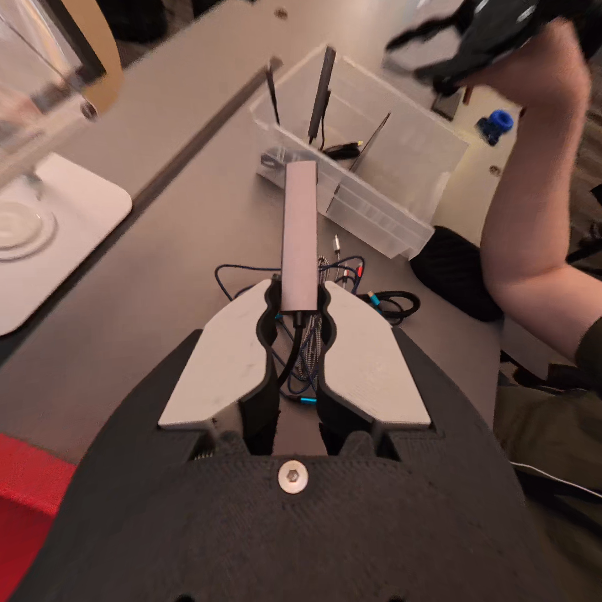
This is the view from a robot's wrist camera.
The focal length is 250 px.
Input: From this vantage point, how far off is pixel (x=10, y=274)?
1. 11 inches 2. 23 inches 3. 5 inches 4. 49 inches
Output: 1
Input: What's the z-distance of pixel (x=594, y=309) from the camera?
1. 13 inches 2. 8 inches 3. 5 inches
Output: 1
Input: Looking at this photo, what's the depth of pixel (x=461, y=394)?
1. 3 inches 2. 5 inches
Output: 1
Input: Does the gap between the lens and pixel (x=5, y=289) exceed 26 inches?
1. Yes 2. No
Output: 2
Input: distance from camera to pixel (x=395, y=154)?
1. 18 inches 2. 8 inches 3. 28 inches 4. 12 inches
Output: 1
